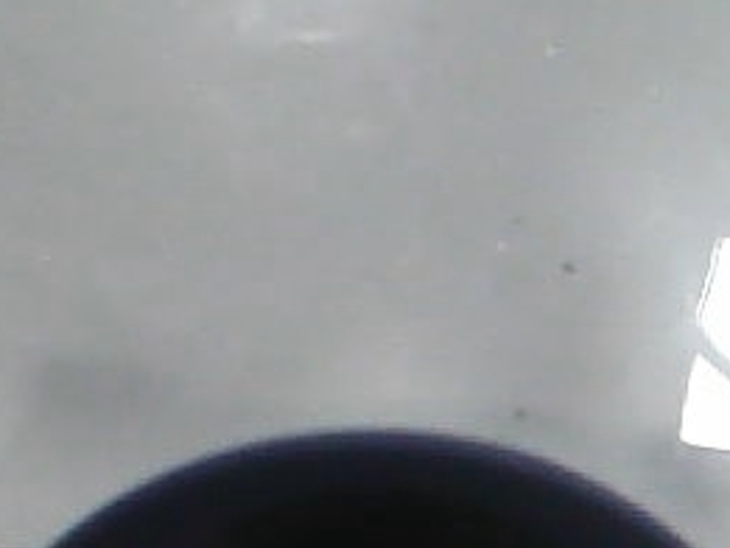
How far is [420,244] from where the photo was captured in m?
0.143

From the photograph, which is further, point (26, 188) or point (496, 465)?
point (26, 188)

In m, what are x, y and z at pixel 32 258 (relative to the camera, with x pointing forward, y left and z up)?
(0.143, 0.035, 0.002)

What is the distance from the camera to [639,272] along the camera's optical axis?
14.5 cm

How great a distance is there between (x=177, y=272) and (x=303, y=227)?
0.014 meters

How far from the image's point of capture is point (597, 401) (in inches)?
5.90

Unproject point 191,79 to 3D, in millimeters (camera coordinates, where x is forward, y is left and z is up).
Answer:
(137, 17, 19)

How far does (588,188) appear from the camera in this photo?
0.463ft

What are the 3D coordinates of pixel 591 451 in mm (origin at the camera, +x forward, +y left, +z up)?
(152, -25, -20)

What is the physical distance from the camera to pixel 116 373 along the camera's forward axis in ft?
0.485

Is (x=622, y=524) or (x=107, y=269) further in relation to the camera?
(x=107, y=269)

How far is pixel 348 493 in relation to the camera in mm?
92

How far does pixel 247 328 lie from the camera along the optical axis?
14.6 centimetres

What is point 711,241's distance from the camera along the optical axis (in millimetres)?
143

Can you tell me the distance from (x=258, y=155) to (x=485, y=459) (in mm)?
63

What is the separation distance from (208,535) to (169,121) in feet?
0.189

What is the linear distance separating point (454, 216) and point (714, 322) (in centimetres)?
3.1

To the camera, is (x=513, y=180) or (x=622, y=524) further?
(x=513, y=180)

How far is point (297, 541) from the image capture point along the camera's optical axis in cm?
9.8

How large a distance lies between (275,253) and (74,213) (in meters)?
0.021

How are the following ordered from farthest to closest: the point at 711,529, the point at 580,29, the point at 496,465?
the point at 711,529, the point at 580,29, the point at 496,465

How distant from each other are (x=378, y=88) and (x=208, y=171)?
1.9cm

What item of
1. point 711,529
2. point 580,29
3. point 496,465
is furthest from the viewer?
point 711,529
